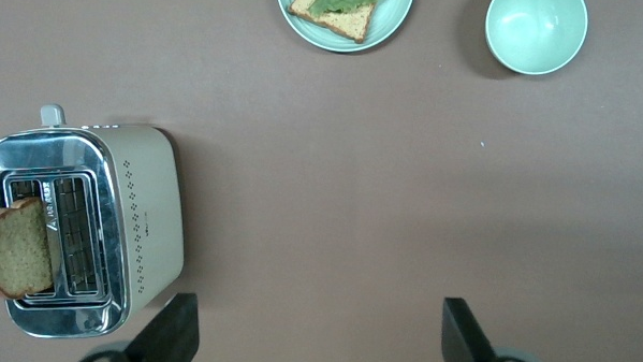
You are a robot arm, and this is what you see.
Q1. Tell me whether the jaws would still fall short of the toaster at pixel (x=91, y=228) once pushed 490 millimeters along their axis.
A1. no

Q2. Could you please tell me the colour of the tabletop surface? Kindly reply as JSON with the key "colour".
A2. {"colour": "greyish brown"}

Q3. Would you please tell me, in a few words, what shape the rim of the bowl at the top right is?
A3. Round, like a circle

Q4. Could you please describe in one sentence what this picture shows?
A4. A robot gripper's two dark fingers reach in from the bottom edge over a table holding a toaster with a slice of bread in it, a plate with bread and a green leaf on it, and an empty bowl.

